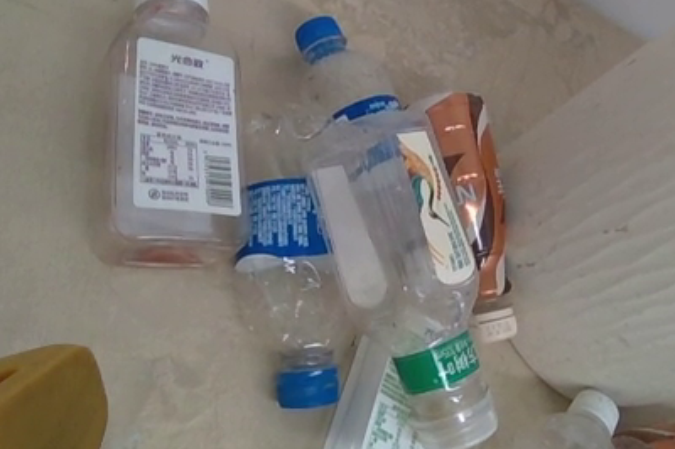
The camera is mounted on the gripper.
> So is the white-capped bottle at [172, 191] left of the fingers, or right of them?
left
> Determine the left-right offset of the white printed label at [186, 130] from the fingertips. [mm] A rough figure will do. Digits only. Count left as positive.
118
> What's the approach-axis offset to the white printed label at [186, 130] from the fingertips? [mm] A rough figure will do. Digits only.
224
> What is the depth value of the white-capped bottle at [172, 191]? [mm] A rough figure will do. Digits only.
308
